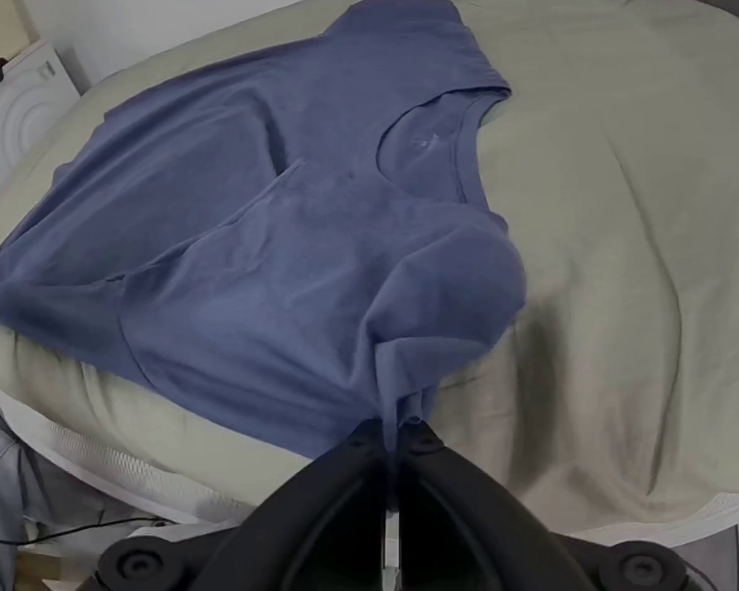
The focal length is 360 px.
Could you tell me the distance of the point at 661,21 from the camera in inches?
12.09

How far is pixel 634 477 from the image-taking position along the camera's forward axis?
0.350 feet

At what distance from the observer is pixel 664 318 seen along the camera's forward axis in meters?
0.13

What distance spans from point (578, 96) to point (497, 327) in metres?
0.23

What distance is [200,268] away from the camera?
20.3cm

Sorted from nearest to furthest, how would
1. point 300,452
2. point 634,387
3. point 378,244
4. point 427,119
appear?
point 634,387 → point 300,452 → point 378,244 → point 427,119

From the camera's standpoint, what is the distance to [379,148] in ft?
0.79

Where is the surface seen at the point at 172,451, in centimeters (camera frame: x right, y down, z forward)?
(-10.7, 8.5, 16.5)

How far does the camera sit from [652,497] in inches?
4.02

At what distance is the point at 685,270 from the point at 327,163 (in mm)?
236

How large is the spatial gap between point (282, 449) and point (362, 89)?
0.964ft

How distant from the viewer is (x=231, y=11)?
2.944 ft

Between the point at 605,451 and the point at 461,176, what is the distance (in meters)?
0.17

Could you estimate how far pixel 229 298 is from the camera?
0.18m

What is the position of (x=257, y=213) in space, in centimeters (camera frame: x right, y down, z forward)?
(-7.1, -5.1, 21.6)

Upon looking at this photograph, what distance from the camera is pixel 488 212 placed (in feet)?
0.60

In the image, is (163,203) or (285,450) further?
(163,203)

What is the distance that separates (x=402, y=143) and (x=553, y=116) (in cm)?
11.9

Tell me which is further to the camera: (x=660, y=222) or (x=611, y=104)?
(x=611, y=104)

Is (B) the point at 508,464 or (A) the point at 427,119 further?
(A) the point at 427,119

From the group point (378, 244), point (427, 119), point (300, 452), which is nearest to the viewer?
point (300, 452)

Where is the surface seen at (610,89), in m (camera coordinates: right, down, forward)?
(0.211, -0.181, 0.231)

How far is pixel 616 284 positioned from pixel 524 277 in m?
0.05
